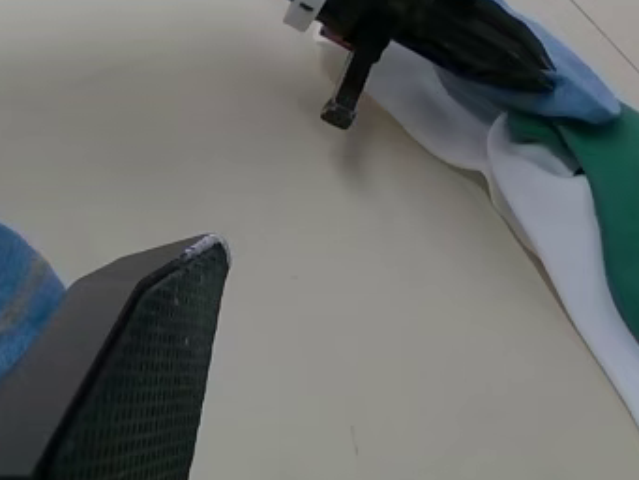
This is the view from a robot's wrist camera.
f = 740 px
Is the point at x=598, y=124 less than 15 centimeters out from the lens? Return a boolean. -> false
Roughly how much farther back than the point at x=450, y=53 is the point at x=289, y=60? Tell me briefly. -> by 5.5 centimeters
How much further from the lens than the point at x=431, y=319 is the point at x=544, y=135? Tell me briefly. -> The point at x=544, y=135 sits 4.7 centimeters further back.
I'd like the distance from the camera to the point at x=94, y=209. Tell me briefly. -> Estimated at 28.5 centimeters.
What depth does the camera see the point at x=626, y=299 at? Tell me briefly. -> About 26.1 centimeters from the camera.
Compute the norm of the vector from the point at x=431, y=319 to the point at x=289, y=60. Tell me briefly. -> About 15.4 centimeters.
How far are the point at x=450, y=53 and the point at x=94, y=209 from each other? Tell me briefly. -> My estimate is 15.1 centimeters.
